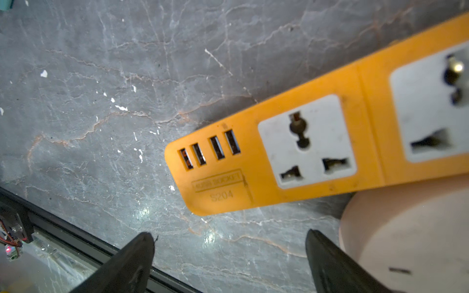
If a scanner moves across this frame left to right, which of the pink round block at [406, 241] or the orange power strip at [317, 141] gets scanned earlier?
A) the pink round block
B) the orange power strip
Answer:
B
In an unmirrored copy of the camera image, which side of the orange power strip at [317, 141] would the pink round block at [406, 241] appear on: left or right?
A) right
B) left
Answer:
A
